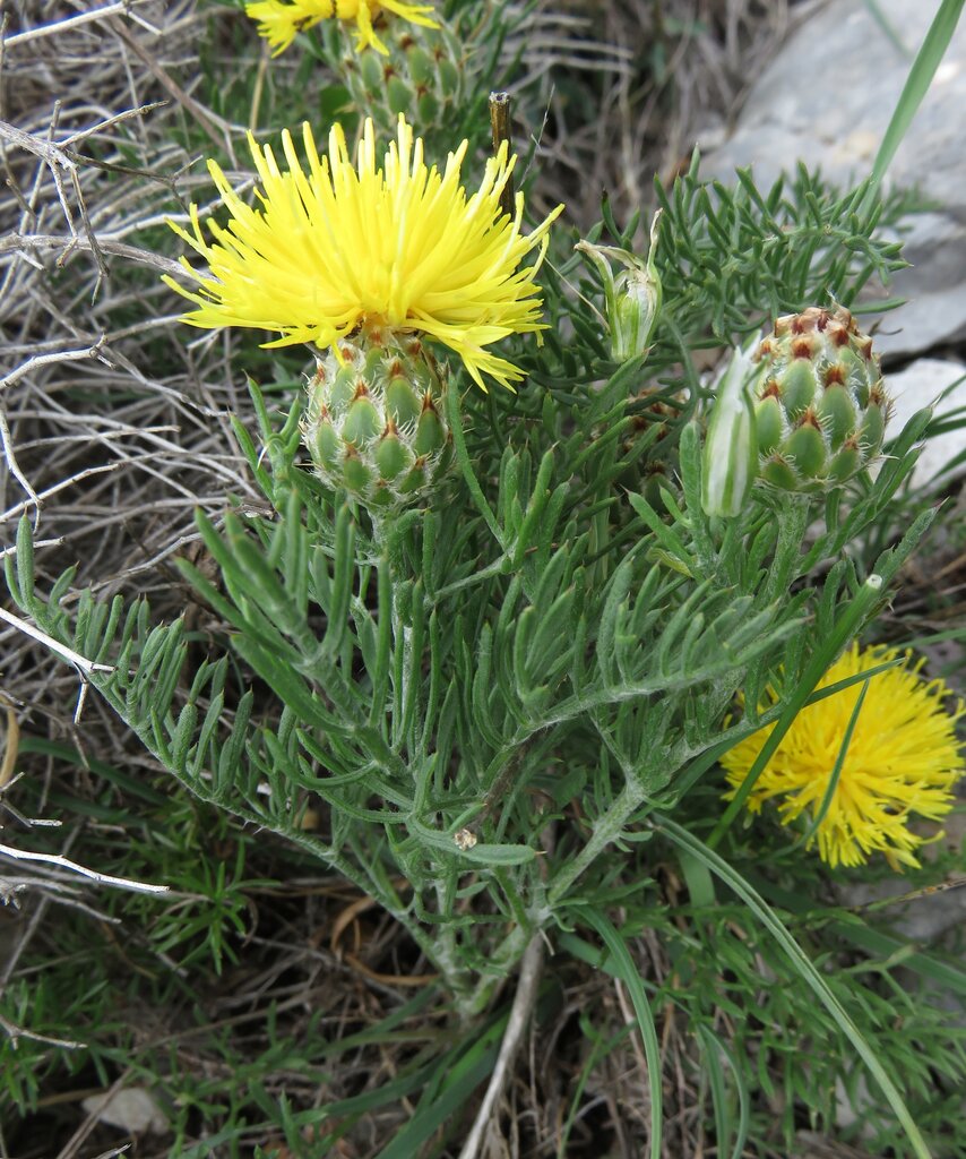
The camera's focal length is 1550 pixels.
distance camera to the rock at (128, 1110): 26.9 centimeters
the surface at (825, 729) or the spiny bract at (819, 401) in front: The spiny bract at (819, 401)
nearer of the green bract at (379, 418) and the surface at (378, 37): The green bract at (379, 418)
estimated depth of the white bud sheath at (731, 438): 17.3 centimeters
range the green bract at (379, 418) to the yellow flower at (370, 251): 1.9 centimeters
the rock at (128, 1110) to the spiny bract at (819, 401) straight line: 17.5 centimeters
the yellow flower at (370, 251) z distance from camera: 18.0 centimeters
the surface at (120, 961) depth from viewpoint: 27.3 centimeters
